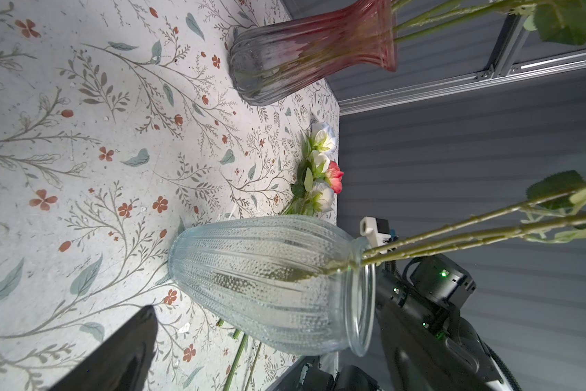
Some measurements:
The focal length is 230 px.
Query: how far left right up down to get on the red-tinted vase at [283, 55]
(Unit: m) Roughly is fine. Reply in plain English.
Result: Adjust 0.02 m to the right and 0.09 m up.
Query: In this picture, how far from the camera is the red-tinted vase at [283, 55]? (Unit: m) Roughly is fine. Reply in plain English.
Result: Estimated at 0.31 m.
